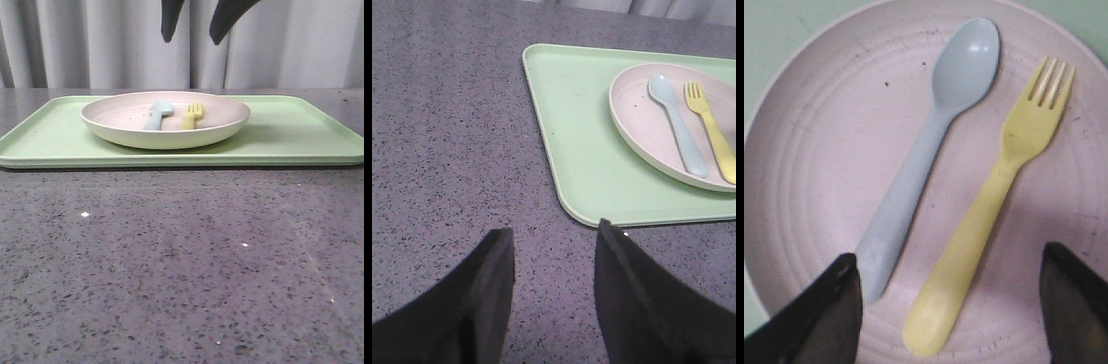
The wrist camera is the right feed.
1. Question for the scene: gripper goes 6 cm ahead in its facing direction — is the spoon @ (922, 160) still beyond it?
Yep.
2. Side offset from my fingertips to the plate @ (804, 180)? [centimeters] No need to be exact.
Left 8 cm.
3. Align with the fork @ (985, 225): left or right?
Right.
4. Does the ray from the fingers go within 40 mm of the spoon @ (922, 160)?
Yep.
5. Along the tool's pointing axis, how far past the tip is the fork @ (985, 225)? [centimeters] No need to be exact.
Around 9 cm.
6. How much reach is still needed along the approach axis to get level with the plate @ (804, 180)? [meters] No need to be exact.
Around 0.12 m.
